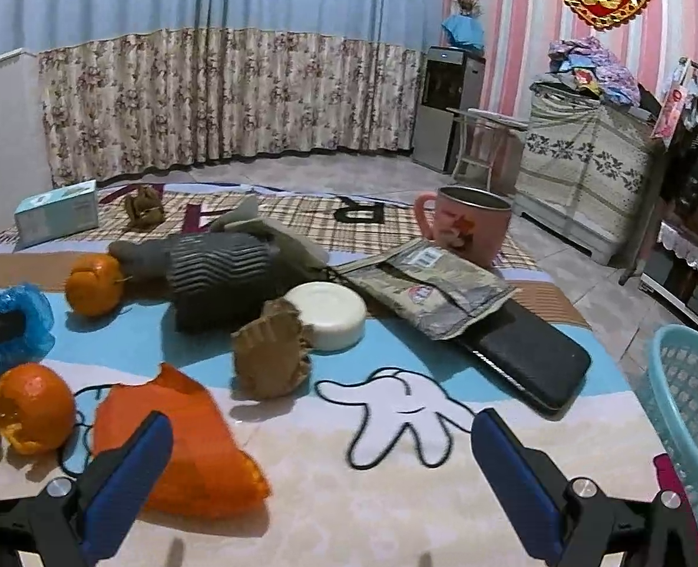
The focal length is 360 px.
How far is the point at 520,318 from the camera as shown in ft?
0.856

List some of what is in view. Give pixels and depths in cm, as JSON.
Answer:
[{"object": "orange wrapper", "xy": [183, 448], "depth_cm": 12.5}, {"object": "crumpled brown paper", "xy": [275, 354], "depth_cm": 18.0}]

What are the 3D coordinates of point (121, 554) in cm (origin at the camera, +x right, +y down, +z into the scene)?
(-9.5, 11.5, 9.8)

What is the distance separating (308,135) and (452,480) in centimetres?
270.3

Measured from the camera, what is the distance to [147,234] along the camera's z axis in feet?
1.128

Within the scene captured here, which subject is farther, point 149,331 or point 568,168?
point 568,168

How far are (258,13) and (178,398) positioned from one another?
98.73 inches

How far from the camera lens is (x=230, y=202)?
1.403ft

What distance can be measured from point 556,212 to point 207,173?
2.129 m

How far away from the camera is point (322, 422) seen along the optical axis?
0.601 ft

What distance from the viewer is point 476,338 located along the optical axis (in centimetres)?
23.8

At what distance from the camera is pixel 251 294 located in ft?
0.728

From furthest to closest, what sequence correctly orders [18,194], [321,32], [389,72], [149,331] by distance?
1. [389,72]
2. [321,32]
3. [18,194]
4. [149,331]

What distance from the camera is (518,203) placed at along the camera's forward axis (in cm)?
209.4

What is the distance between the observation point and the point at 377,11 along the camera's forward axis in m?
2.189

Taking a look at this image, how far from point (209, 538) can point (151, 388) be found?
0.290 ft

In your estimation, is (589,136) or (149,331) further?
(589,136)

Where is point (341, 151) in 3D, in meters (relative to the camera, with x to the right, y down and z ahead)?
(-0.050, -1.087, 2.843)
